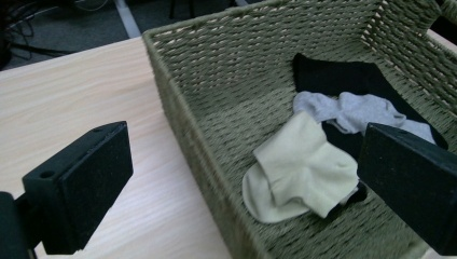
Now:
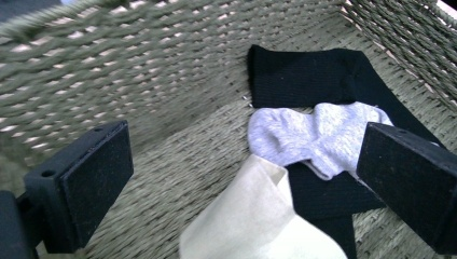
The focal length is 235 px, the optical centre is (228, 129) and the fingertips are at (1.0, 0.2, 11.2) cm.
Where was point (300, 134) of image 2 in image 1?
[329, 107]
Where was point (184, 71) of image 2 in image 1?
[254, 63]
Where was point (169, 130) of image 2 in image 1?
[241, 99]
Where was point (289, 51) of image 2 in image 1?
[322, 60]
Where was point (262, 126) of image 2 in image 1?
[303, 100]
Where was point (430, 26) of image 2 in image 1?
[423, 47]
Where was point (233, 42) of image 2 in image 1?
[286, 49]
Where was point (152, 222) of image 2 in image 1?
[231, 148]
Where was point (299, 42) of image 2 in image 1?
[329, 56]
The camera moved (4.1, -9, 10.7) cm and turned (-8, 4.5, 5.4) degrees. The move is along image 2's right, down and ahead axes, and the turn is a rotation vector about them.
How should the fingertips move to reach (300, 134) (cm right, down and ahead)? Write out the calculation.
In image 1: (329, 107)
Lens distortion: small
Without the rotation = (329, 107) rotated by (8, -4.5, -5.4) degrees = (306, 66)
Disparity in y = 66 - 134 = -68 px
Pixels from centre = 66 - 129 = -63 px
Depth = (focal length * move down - pixels from centre * move ahead) / disparity = (235 * (-9) - (-63) * 10.7) / (-68) = (-2115 - (-674.1)) / (-68) = -1440.9 / (-68) = 21.2 cm
Right of the camera = (x - centre x) * depth / focal length = (300 - 228) * 21.2 / 235 = 6.5 cm
Down from the camera = (y - centre y) * depth / focal length = (134 - 129) * 21.2 / 235 = 0.5 cm
Offset = (right, down, depth) - fingertips = (6.5, 0.5, 21.2) - (1.0, 0.2, 11.2) = (5.5, 0.3, 10.0) cm
Is that point where the fingertips would close? no
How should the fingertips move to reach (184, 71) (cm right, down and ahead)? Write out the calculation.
In image 1: (254, 63)
Lens distortion: small
Without the rotation = (254, 63) rotated by (8, -4.5, -5.4) degrees = (228, 25)
Disparity in y = 25 - 71 = -46 px
Pixels from centre = 25 - 129 = -104 px
Depth = (focal length * move down - pixels from centre * move ahead) / disparity = (235 * (-9) - (-104) * 10.7) / (-46) = (-2115 - (-1112.8)) / (-46) = -1002.2 / (-46) = 21.8 cm
Right of the camera = (x - centre x) * depth / focal length = (184 - 228) * 21.8 / 235 = -4.1 cm
Down from the camera = (y - centre y) * depth / focal length = (71 - 129) * 21.8 / 235 = -5.4 cm
Offset = (right, down, depth) - fingertips = (-4.1, -5.4, 21.8) - (1.0, 0.2, 11.2) = (-5.1, -5.6, 10.6) cm
Is that point where the fingertips would close? no
